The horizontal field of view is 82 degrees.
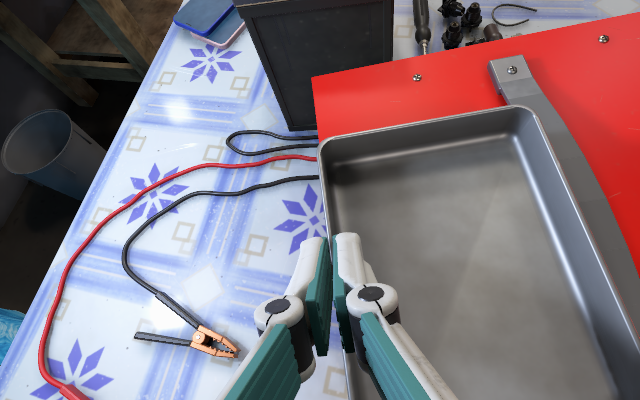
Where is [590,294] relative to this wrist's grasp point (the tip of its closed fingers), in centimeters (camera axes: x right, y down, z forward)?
(12.0, 1.1, 0.2)

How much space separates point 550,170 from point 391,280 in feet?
0.323

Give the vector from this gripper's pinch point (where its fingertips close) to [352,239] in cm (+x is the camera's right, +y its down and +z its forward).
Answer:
(0.9, -1.5, 0.1)

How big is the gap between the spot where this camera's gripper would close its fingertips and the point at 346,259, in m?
0.022

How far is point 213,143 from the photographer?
472 millimetres

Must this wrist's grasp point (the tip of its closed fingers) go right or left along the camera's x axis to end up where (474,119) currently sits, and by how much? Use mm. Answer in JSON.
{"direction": "right", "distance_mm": 79}

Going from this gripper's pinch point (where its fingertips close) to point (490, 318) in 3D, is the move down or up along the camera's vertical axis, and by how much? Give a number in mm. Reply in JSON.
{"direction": "down", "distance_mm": 25}

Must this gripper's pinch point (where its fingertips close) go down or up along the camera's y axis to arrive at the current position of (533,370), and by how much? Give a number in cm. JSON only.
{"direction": "down", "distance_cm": 4.5}

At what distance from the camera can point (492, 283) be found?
187 mm

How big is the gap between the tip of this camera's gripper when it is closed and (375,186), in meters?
0.069

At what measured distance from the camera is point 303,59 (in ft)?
1.147

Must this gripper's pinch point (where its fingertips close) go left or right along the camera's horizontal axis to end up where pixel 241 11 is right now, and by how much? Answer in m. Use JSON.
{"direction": "left", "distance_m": 0.070}

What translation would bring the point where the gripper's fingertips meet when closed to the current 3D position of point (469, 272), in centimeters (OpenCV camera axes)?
(7.1, 0.4, 2.2)

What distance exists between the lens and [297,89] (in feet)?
1.275

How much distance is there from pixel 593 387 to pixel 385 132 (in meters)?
0.154

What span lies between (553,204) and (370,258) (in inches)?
3.86

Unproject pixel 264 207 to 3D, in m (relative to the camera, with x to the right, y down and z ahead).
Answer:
(-0.064, 0.009, 0.423)

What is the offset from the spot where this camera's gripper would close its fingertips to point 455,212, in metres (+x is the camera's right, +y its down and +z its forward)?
(0.069, -0.026, 0.036)

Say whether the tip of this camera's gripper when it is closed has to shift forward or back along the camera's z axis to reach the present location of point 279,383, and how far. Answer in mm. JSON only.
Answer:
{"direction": "back", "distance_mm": 62}

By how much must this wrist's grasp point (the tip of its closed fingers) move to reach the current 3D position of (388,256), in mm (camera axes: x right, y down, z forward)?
(31, -2, 31)
